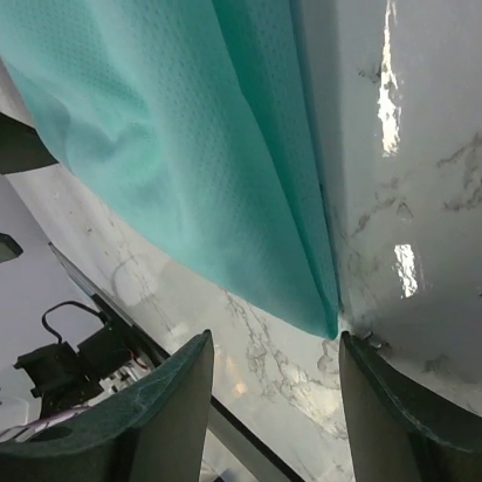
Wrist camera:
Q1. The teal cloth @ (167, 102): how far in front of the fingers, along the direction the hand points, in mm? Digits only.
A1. 14

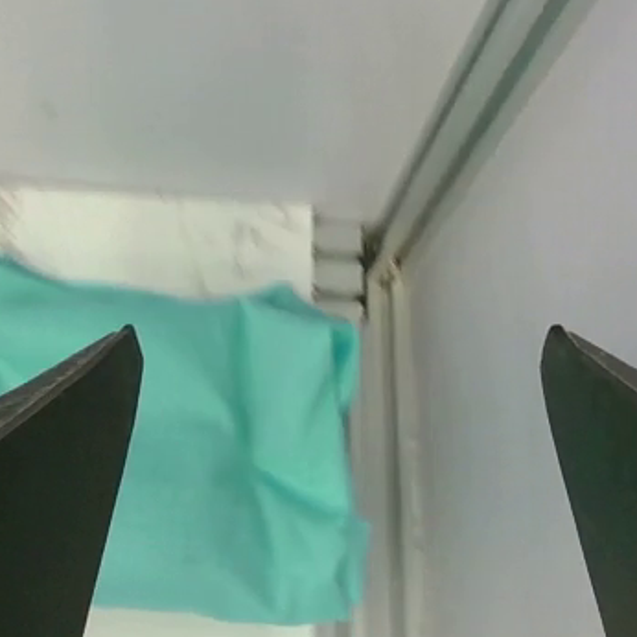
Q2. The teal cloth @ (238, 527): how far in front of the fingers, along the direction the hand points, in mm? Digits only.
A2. 53

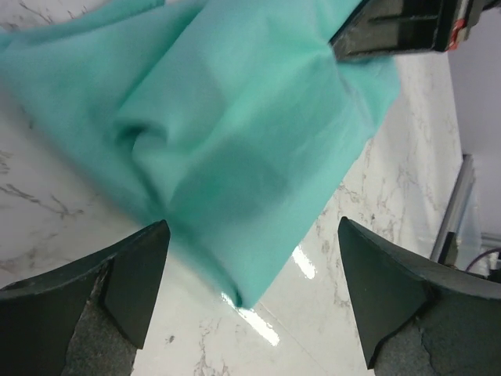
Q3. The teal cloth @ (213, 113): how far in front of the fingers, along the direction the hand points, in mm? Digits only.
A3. 44

